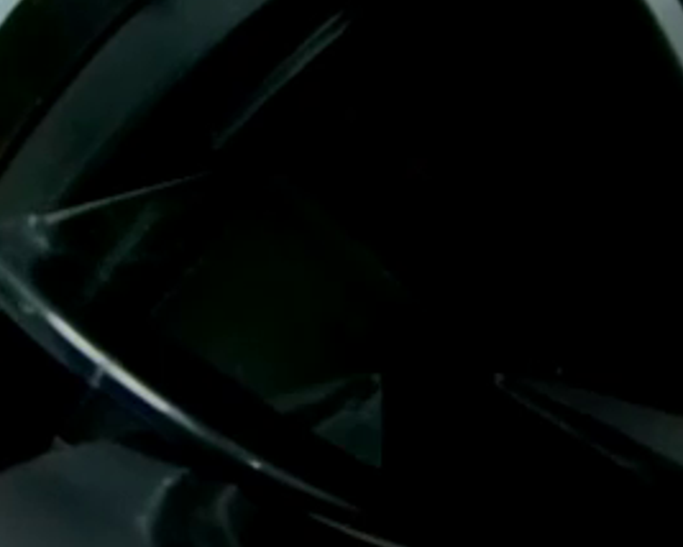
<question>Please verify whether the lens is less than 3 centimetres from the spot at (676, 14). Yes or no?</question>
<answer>No.</answer>
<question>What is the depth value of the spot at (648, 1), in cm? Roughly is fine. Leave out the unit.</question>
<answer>6</answer>
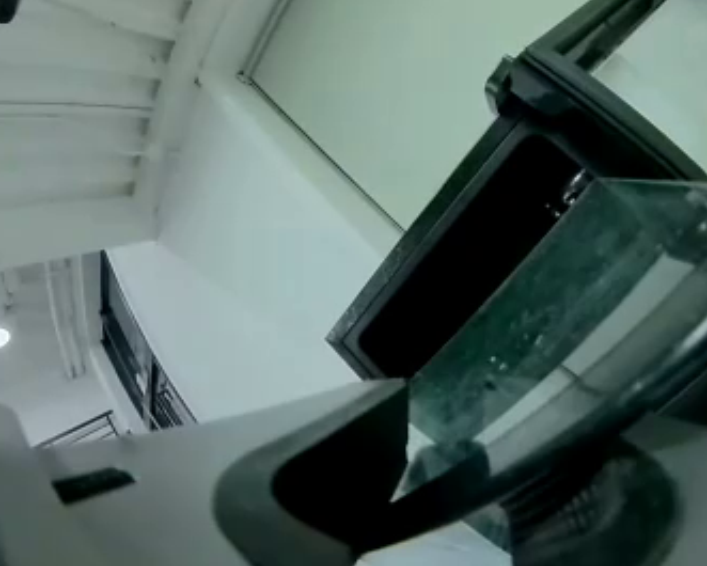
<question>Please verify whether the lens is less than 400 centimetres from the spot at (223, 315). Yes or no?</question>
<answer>Yes.</answer>
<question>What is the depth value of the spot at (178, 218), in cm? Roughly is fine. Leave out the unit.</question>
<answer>198</answer>
